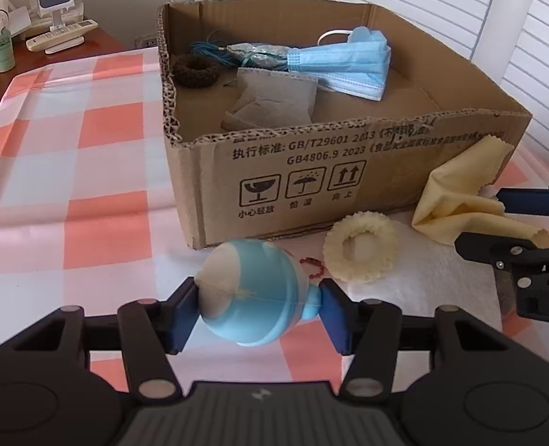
- the spot at pixel (125, 335) vs the spot at pixel (372, 208) nearer: spot at pixel (125, 335)
- the spot at pixel (218, 183) vs the spot at pixel (405, 233) nearer: spot at pixel (218, 183)
- the spot at pixel (229, 60) vs the spot at pixel (393, 211) nearer: spot at pixel (393, 211)
